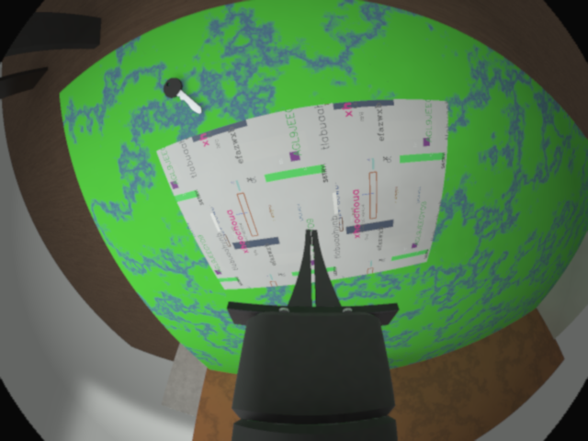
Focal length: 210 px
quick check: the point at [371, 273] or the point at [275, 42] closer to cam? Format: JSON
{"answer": "point at [275, 42]"}
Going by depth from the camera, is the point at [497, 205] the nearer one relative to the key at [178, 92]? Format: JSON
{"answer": false}
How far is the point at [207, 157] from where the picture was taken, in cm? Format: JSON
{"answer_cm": 18.0}
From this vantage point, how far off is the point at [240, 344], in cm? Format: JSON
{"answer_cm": 40.1}
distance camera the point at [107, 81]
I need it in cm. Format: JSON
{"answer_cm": 12.3}
